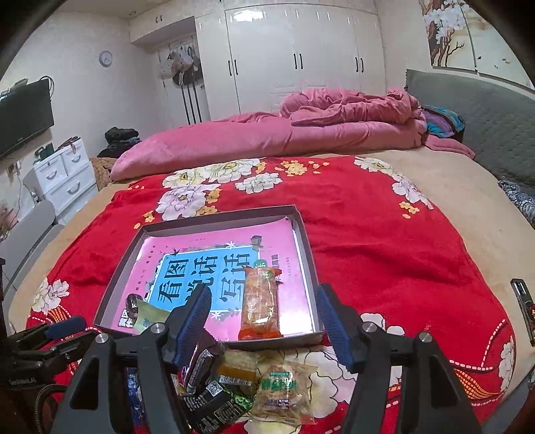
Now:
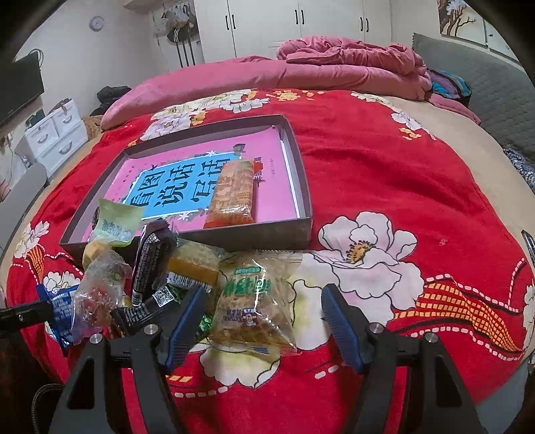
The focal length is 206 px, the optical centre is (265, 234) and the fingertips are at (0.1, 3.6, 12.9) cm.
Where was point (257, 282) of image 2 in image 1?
[287, 382]
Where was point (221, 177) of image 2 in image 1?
[248, 285]
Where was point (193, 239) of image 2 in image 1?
[233, 347]
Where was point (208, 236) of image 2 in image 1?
[244, 345]
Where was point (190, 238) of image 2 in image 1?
[231, 346]
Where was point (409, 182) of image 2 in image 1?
[409, 271]
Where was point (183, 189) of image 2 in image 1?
[210, 285]
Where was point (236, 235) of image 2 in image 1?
[266, 344]
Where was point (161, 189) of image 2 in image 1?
[189, 282]
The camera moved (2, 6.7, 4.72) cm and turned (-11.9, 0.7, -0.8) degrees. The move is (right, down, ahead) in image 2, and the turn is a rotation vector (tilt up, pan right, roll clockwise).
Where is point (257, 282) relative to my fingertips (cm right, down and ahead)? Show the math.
Match in image 1: (287, 382)
Lens distortion: too large to triangulate
Depth ≈ 11.8 cm
Right of the camera = (x − centre x) × depth ÷ focal length = (257 − 265) × 11.8 ÷ 206 = -0.5 cm
Down from the camera = (y − centre y) × depth ÷ focal length = (282 − 234) × 11.8 ÷ 206 = 2.7 cm
From the fingertips = (right, down, depth) − fingertips = (-0.5, 2.7, 11.8) − (0.1, 3.6, 12.9) = (-0.6, -0.9, -1.1) cm
Between the fingers? maybe
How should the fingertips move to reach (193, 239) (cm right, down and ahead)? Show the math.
Match in image 1: (233, 347)
Lens distortion: too large to triangulate
Depth ≈ 15.2 cm
Right of the camera ≈ -5.5 cm
Down from the camera ≈ 0.5 cm
From the fingertips = (right, down, depth) − fingertips = (-5.5, 0.5, 15.2) − (0.1, 3.6, 12.9) = (-5.6, -3.1, 2.3) cm
Between the fingers? no
